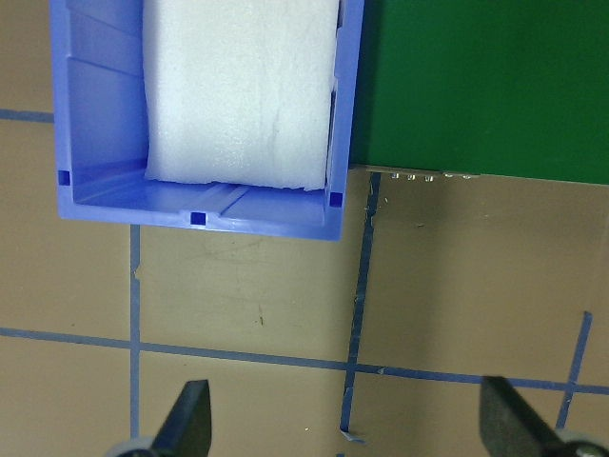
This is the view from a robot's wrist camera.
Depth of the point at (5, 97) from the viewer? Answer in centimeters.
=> 43.2 centimeters.
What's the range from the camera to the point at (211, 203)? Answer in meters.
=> 0.337 meters.
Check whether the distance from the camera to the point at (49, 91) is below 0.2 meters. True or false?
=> False.
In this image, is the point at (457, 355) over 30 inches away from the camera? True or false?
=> False.
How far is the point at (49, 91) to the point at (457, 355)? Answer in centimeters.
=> 49.6 centimeters.
